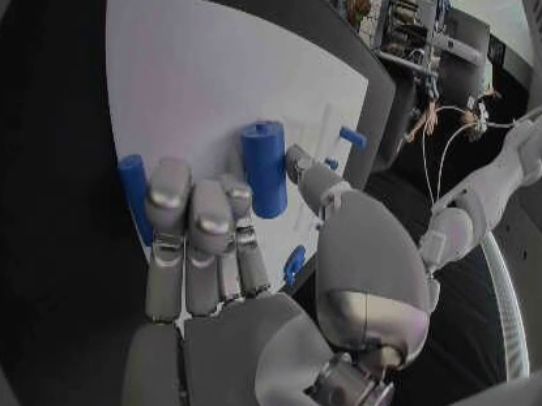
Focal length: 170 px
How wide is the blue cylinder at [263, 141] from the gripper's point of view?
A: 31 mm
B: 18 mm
A
